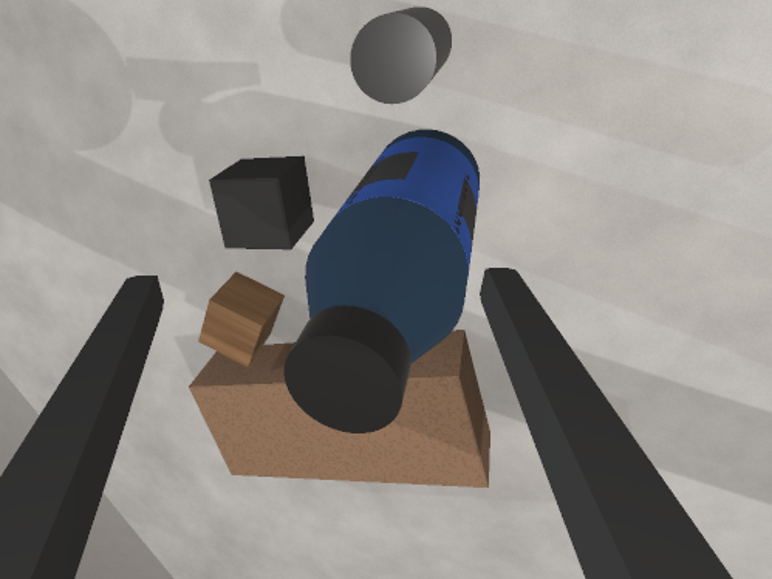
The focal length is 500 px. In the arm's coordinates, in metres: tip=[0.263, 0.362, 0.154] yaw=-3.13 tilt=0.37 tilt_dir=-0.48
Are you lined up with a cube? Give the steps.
Cube: pixel (263, 203)
Going straight down, the gripper lands at: (421, 122)
Offset right in the image ≈ -0.068 m
Offset up in the image ≈ -0.034 m
Image right, in the arm's axes = (cos(yaw), sin(yaw)) = (cos(-3.13), sin(-3.13)) = (-1.000, -0.012)
Image up, in the arm's axes = (-sin(yaw), cos(yaw)) = (0.012, -1.000)
Move = offset right · image right + offset up · image up = -0.068 · (-1.000, -0.012) + (-0.034) · (0.012, -1.000) = (0.068, 0.035) m
Target = tip + move = (0.263, 0.362) + (0.068, 0.035) = (0.331, 0.397) m
Distance to move = √(0.068² + 0.035²) = 0.076 m
Lined up (within 0.02 m)? 0.076 ≥ 0.02, so no
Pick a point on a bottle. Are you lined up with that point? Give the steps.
Bottle: pixel (386, 282)
Going straight down, the gripper lands at: (421, 122)
Offset right in the image ≈ 0.010 m, ignoring height (the point only appears left of the landing spot because of the viewpoint)
Offset up in the image ≈ -0.013 m
Image right, in the arm's axes = (cos(yaw), sin(yaw)) = (cos(-3.13), sin(-3.13)) = (-1.000, -0.012)
Image up, in the arm's axes = (-sin(yaw), cos(yaw)) = (0.012, -1.000)
Move = offset right · image right + offset up · image up = 0.010 · (-1.000, -0.012) + (-0.013) · (0.012, -1.000) = (-0.010, 0.013) m
Target = tip + move = (0.263, 0.362) + (-0.010, 0.013) = (0.253, 0.375) m
Distance to move = √((-0.010)² + 0.013²) = 0.016 m
Lined up (within 0.02 m)? 0.016 < 0.02, so yes
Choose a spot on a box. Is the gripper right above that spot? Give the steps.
Box: pixel (300, 446)
Going straight down, the gripper lands at: (421, 122)
Offset right in the image ≈ -0.054 m
Offset up in the image ≈ -0.190 m
Image right, in the arm's axes = (cos(yaw), sin(yaw)) = (cos(-3.13), sin(-3.13)) = (-1.000, -0.012)
Image up, in the arm's axes = (-sin(yaw), cos(yaw)) = (0.012, -1.000)
Move = offset right · image right + offset up · image up = -0.054 · (-1.000, -0.012) + (-0.190) · (0.012, -1.000) = (0.052, 0.191) m
Target = tip + move = (0.263, 0.362) + (0.052, 0.191) = (0.315, 0.553) m
Distance to move = √(0.052² + 0.191²) = 0.198 m
Lined up (within 0.02 m)? 0.198 ≥ 0.02, so no
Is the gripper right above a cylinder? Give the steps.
Cylinder: pixel (399, 53)
Going straight down, the gripper lands at: (421, 122)
Offset right in the image ≈ -0.002 m
Offset up in the image ≈ 0.037 m
Image right, in the arm's axes = (cos(yaw), sin(yaw)) = (cos(-3.13), sin(-3.13)) = (-1.000, -0.012)
Image up, in the arm's axes = (-sin(yaw), cos(yaw)) = (0.012, -1.000)
Move = offset right · image right + offset up · image up = -0.002 · (-1.000, -0.012) + 0.037 · (0.012, -1.000) = (0.002, -0.037) m
Target = tip + move = (0.263, 0.362) + (0.002, -0.037) = (0.265, 0.325) m
Distance to move = √(0.002² + (-0.037)²) = 0.037 m
Lined up (within 0.02 m)? 0.037 ≥ 0.02, so no
